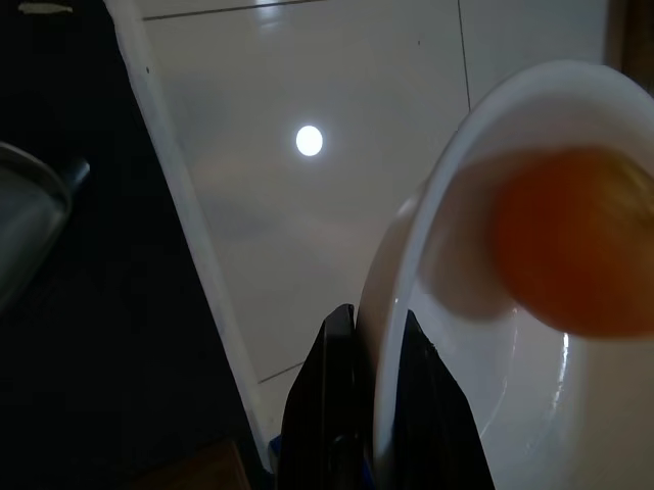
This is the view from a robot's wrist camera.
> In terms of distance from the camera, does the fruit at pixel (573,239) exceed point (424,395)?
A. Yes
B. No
A
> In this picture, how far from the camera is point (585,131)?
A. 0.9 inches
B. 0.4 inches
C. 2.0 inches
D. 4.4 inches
D
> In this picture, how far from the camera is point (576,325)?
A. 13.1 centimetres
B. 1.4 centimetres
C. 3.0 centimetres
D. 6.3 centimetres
A
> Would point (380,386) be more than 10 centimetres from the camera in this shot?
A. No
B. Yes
A
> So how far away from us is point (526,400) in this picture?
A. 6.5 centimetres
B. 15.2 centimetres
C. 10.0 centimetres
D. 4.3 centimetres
B
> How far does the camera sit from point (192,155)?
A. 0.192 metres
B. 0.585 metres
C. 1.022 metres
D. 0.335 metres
B
